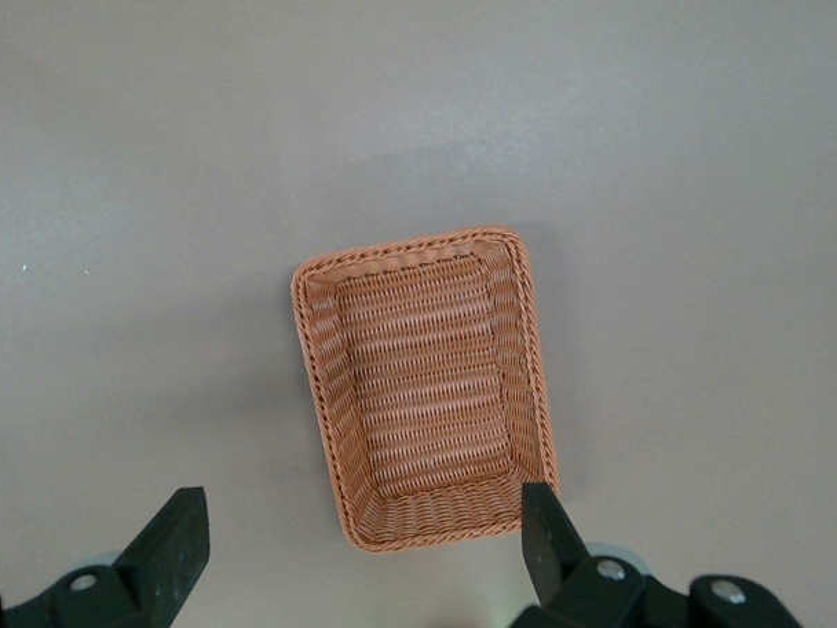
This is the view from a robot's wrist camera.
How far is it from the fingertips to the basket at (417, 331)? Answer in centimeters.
44.7cm
